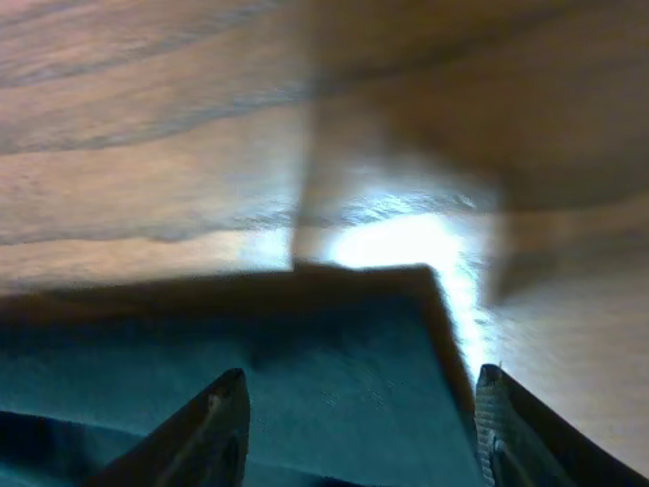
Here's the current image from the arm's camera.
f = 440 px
Input: How far is the black fabric located at x=358, y=424 from the end effector fingertips (mm)? Digits only.
Output: 34
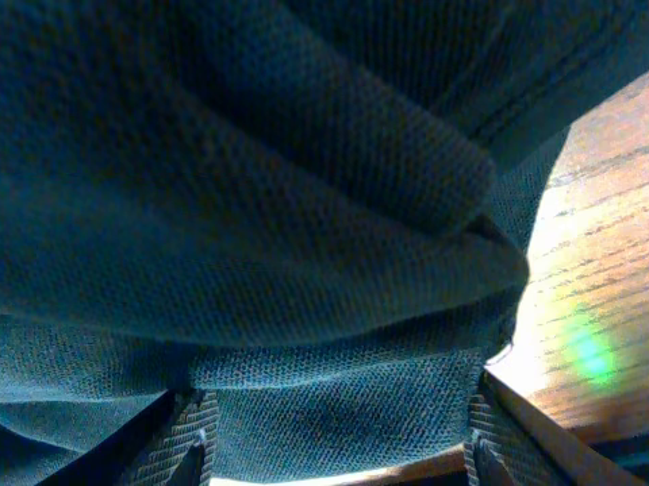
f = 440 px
Input: How far is the cloth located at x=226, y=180 from the end effector fingertips (mm)? Digits only.
Output: 55
